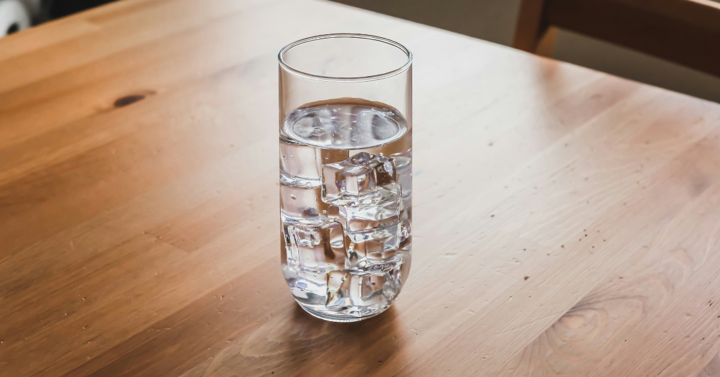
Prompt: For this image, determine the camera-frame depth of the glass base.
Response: 55.9 cm

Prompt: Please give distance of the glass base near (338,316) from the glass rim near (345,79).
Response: 13.6 cm

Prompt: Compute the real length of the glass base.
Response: 5.0 cm

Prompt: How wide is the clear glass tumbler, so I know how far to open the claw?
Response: 6.9 cm

